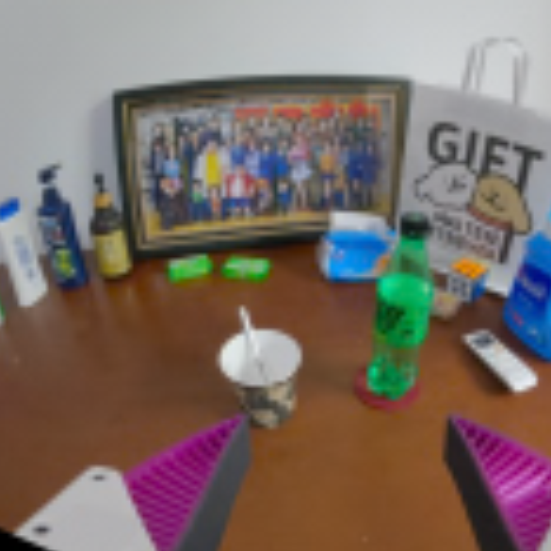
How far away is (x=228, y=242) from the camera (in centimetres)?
85.9

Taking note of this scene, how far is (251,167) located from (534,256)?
0.56 m

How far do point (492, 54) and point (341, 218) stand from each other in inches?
22.85

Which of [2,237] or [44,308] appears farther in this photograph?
[44,308]

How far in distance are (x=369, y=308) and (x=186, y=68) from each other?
59.0cm

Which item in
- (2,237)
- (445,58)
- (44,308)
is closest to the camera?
(2,237)

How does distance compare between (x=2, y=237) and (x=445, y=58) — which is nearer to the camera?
(x=2, y=237)

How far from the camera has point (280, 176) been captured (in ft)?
2.74

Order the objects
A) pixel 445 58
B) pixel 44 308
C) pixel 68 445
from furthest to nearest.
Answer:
pixel 445 58
pixel 44 308
pixel 68 445

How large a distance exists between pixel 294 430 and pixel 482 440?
15.41 inches

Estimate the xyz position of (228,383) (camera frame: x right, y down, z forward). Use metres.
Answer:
(-0.069, 0.149, 0.557)

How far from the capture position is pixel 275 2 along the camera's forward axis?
695mm

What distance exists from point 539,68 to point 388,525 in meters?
1.07

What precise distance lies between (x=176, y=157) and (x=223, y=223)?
16.9 centimetres

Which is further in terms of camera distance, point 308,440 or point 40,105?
point 40,105

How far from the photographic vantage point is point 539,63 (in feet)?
2.62

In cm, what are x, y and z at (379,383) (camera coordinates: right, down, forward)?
(13.0, 14.0, 50.7)

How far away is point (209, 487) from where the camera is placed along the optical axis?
10.6 cm

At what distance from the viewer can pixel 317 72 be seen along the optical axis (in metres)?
0.79

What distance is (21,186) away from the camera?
31.61 inches

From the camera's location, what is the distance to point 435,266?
77.4 centimetres

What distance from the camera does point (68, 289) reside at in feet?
2.54

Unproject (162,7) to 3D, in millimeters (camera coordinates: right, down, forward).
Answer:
(-251, -523, 669)
